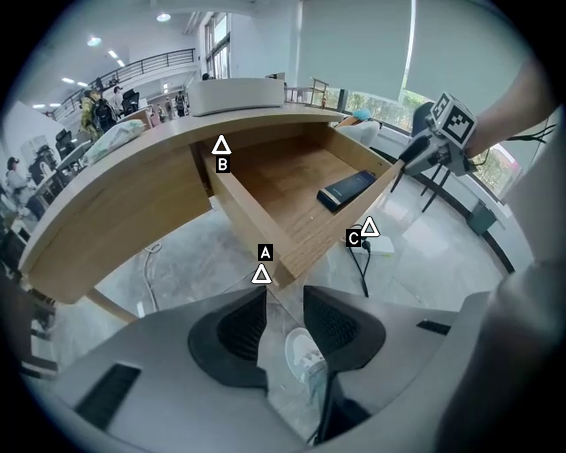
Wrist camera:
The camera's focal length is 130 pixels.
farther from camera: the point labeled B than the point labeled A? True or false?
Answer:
False.
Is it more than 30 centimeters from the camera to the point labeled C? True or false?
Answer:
True.
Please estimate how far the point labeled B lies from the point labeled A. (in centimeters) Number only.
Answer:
42.2
